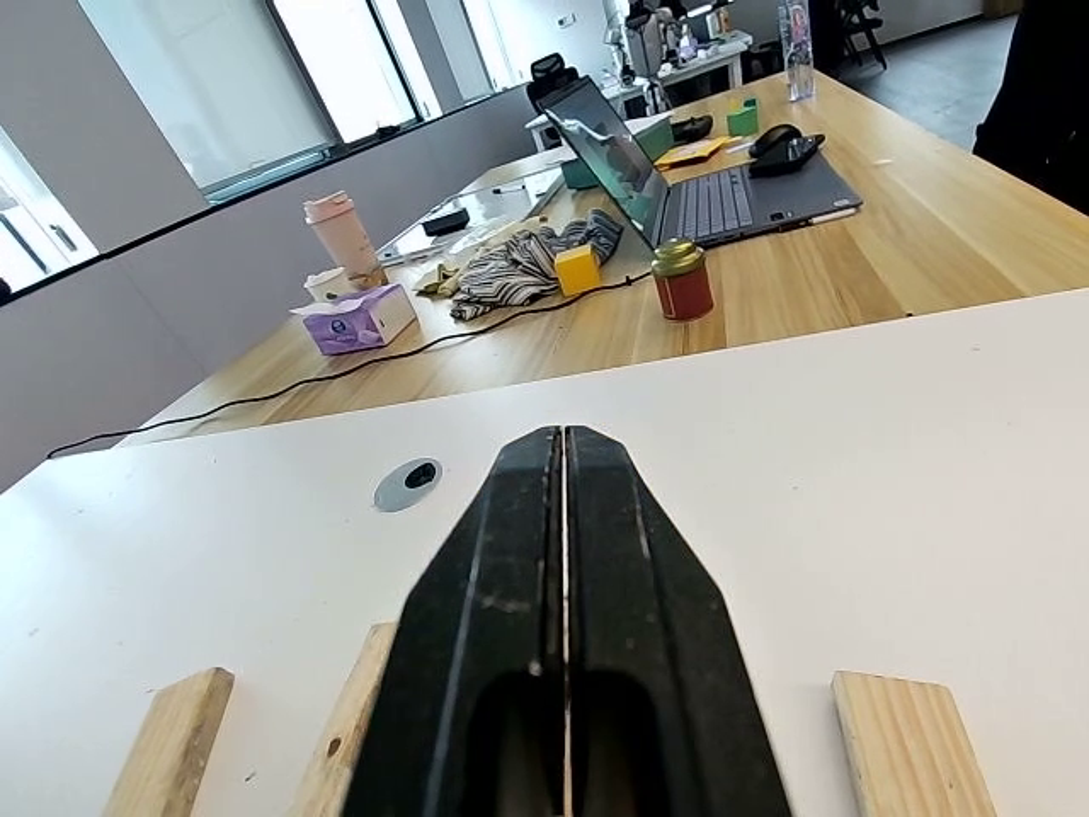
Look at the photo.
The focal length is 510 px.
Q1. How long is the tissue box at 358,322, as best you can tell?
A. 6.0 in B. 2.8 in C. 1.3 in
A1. A.

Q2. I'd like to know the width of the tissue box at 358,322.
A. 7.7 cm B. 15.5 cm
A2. A.

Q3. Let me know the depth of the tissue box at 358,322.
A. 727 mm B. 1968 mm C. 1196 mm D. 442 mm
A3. A.

